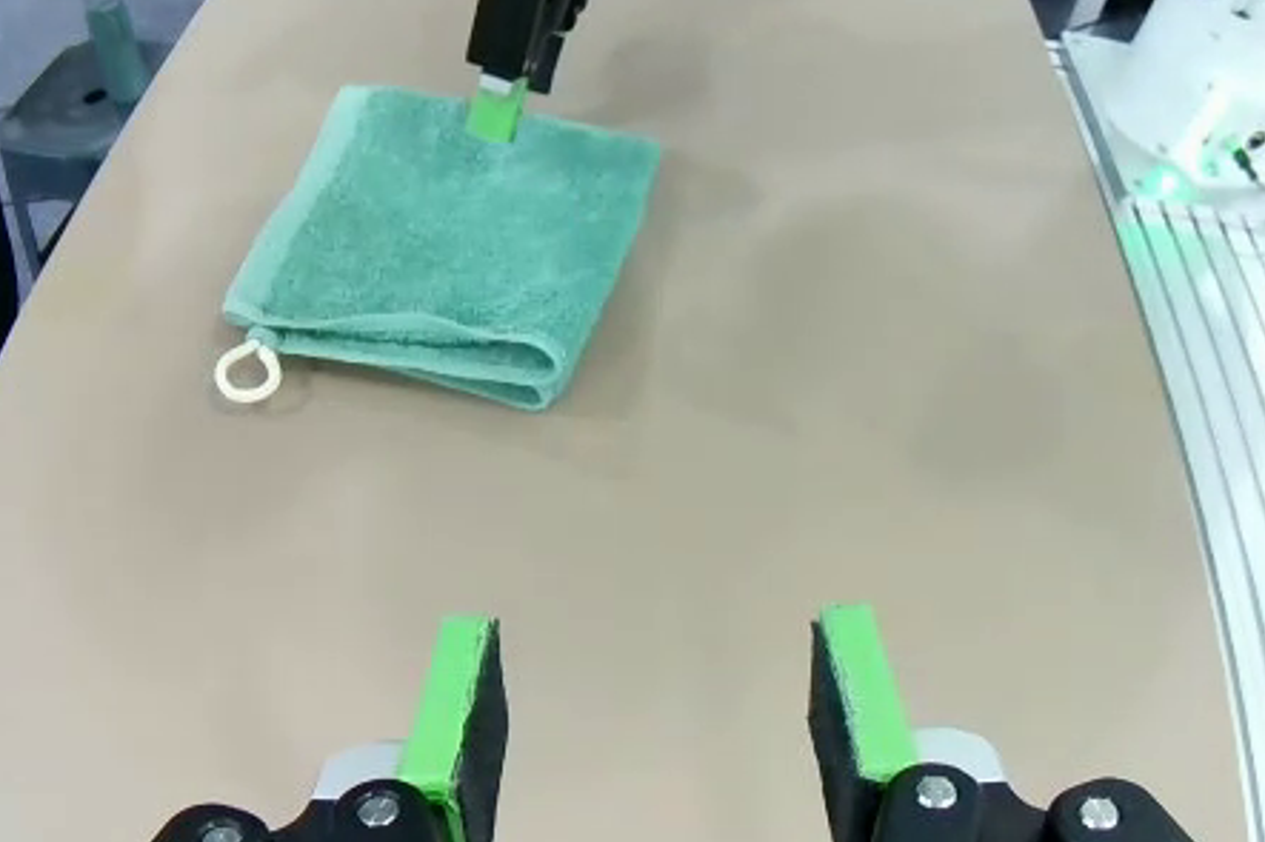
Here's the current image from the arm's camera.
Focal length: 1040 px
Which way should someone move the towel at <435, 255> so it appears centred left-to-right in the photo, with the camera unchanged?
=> right
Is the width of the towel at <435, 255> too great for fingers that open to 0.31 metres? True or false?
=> false
